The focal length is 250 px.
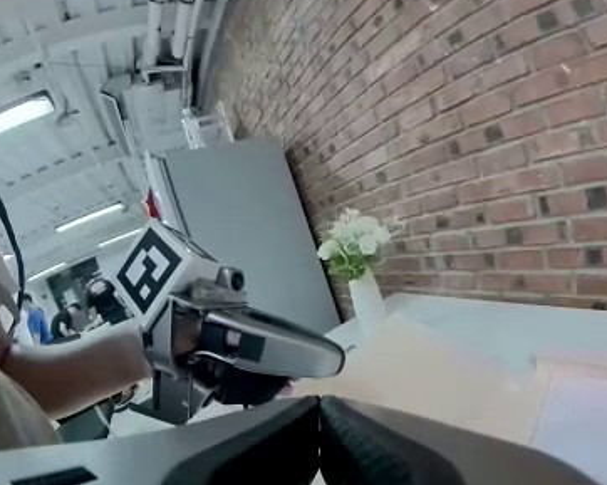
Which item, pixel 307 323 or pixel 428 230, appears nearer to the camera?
pixel 428 230

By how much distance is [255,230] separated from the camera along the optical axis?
1.036 m

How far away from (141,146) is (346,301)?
1507mm

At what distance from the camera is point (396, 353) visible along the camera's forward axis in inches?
15.83

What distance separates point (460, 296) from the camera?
0.645 m

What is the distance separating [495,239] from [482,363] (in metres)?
0.313

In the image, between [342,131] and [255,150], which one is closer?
[342,131]

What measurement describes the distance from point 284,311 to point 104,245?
465.0 cm

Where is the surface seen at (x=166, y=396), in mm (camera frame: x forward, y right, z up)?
(169, -113, -120)

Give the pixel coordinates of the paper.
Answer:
(602,427)

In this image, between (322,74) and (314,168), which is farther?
(314,168)

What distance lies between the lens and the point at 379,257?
52.1 cm

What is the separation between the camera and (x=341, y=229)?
53.8 cm

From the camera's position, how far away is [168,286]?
16.9 centimetres

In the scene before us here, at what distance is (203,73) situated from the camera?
2.051 m

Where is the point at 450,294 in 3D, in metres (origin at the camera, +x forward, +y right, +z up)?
(0.674, 0.438, -0.148)

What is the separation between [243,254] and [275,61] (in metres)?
0.900

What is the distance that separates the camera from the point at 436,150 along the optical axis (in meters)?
0.599
